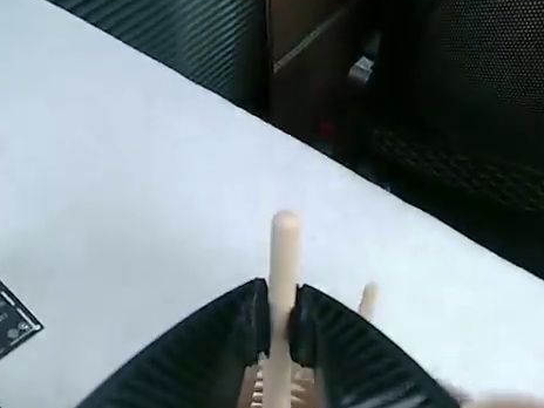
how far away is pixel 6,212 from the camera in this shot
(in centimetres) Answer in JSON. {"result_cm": 36.7}
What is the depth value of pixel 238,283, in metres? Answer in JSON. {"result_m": 0.357}
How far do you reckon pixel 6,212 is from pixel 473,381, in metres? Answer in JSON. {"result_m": 0.328}
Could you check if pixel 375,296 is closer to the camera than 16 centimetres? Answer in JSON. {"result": false}
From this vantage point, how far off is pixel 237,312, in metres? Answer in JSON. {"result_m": 0.119}
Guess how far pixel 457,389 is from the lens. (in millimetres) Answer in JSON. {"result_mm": 332}
